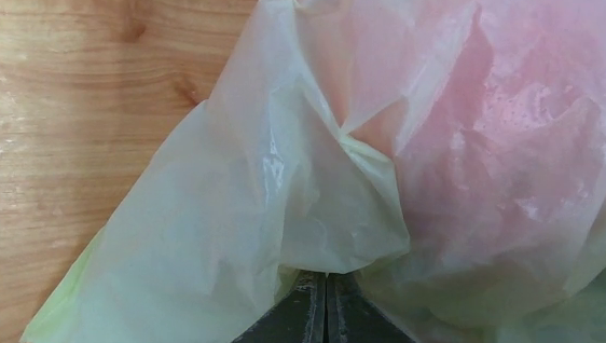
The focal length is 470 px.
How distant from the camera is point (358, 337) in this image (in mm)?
82

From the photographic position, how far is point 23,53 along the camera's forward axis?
0.375 feet

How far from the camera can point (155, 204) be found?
135 mm

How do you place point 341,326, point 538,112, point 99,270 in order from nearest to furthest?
point 341,326
point 538,112
point 99,270

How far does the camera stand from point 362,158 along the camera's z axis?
0.12m

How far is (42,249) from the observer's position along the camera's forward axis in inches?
4.86

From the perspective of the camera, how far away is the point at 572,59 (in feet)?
0.37

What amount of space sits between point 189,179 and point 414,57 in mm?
68

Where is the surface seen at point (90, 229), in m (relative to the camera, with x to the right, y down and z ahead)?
(-0.057, 0.016, 0.127)

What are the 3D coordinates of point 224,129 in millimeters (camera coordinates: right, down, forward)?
(-21, -11, 127)

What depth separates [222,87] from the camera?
127 mm

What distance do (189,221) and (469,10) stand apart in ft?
0.30

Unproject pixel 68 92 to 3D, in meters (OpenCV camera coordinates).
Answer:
(-0.057, -0.019, 0.119)

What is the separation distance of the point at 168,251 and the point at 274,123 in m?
0.05

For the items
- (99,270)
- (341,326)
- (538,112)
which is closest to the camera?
(341,326)

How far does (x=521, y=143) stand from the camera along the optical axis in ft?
0.36

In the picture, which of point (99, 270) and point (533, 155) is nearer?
point (533, 155)

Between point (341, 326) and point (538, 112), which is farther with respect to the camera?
point (538, 112)

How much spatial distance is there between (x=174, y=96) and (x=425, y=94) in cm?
6.6

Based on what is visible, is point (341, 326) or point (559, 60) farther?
point (559, 60)

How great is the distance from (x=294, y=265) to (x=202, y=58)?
0.200ft

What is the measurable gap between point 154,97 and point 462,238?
0.09 m

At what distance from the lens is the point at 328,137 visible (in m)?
0.12
